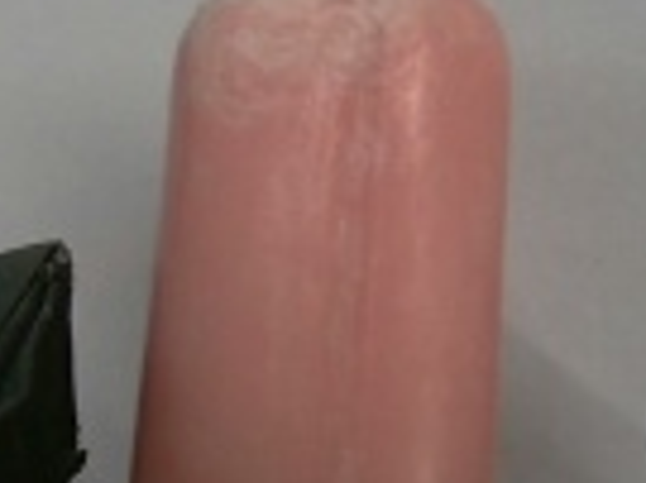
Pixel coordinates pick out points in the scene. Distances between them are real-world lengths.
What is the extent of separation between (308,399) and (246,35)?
0.031m

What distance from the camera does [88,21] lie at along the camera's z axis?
146 mm

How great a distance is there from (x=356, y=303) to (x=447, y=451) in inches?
0.53

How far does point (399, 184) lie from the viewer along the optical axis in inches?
3.34

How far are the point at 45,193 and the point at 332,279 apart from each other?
7.1cm

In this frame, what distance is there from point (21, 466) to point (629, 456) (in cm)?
8.3

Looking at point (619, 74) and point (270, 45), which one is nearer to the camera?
point (270, 45)

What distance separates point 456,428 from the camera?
8.3 cm

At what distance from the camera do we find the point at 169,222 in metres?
0.088

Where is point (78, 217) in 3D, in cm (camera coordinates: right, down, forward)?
(-3.3, -0.3, 14.0)

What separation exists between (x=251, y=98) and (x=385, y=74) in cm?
1.1

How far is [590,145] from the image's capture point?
0.142m

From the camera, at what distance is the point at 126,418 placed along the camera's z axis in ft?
0.445

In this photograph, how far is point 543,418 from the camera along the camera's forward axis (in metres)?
0.134

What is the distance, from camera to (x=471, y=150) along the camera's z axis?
88mm

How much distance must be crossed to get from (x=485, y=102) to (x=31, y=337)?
4.3cm

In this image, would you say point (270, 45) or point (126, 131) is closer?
point (270, 45)

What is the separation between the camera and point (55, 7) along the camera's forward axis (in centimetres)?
14.7

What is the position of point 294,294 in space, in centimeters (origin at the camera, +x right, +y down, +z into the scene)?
(-0.2, 0.4, 8.3)

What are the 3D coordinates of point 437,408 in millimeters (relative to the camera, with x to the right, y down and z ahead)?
(9, 13, 82)
